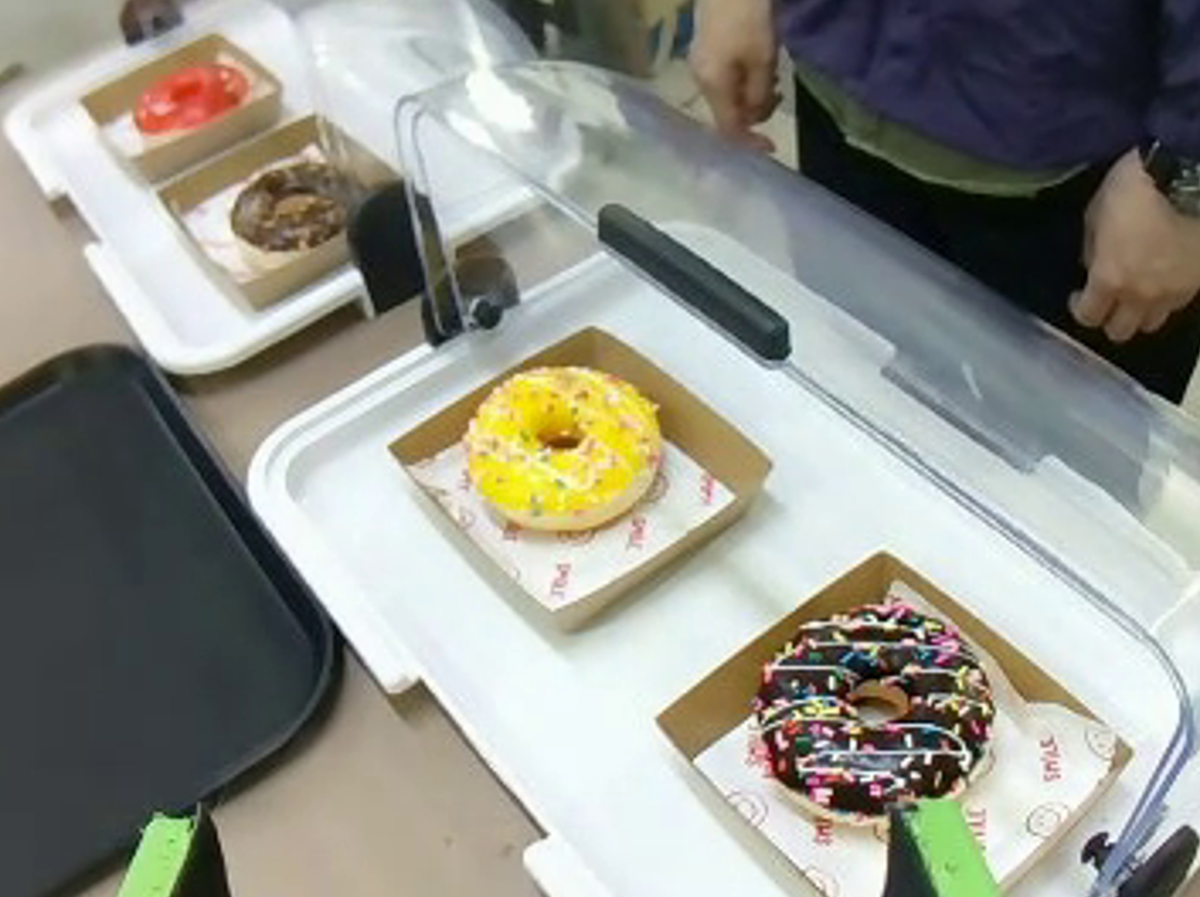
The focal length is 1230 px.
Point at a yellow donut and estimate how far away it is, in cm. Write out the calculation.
Position in the image: (559, 440)
Edges: (467, 450), (661, 450)
Size in the image = 661 - 467 = 194 px
True size: about 9.1 cm
Distance = focal length * true size / size in the image = 1230 * 9.1 / 194 = 57.7 cm
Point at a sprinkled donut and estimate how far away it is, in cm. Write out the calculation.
Position in the image: (878, 701)
Edges: (764, 743), (986, 679)
Size in the image = sqrt((986 - 764)^2 + (743 - 679)^2) = 231 px
True size: about 8.9 cm
Distance = focal length * true size / size in the image = 1230 * 8.9 / 231 = 47.4 cm
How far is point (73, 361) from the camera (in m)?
0.71
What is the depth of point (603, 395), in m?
0.59
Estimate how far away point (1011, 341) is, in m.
0.40
